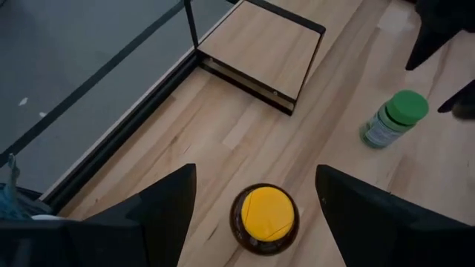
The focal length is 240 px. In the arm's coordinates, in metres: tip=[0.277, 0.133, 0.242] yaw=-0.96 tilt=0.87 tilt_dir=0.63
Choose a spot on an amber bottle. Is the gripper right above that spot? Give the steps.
Amber bottle: at (264, 218)
Going straight down, the gripper lands at: (253, 224)
Offset right in the image ≈ 0.010 m
Offset up in the image ≈ 0.005 m
Image right, in the arm's axes = (cos(yaw), sin(yaw)) = (cos(-0.96), sin(-0.96)) = (0.574, -0.819)
Image up, in the arm's axes = (-sin(yaw), cos(yaw)) = (0.819, 0.574)
Move = offset right × image right + offset up × image up = 0.010 × (0.574, -0.819) + 0.005 × (0.819, 0.574) = (0.010, -0.005) m
New position = tip + move = (0.277, 0.133) + (0.010, -0.005) = (0.287, 0.128) m
Length of the move = √(0.010² + (-0.005)²) = 0.011 m
Lined up (within 0.02 m)? 0.011 < 0.02, so yes
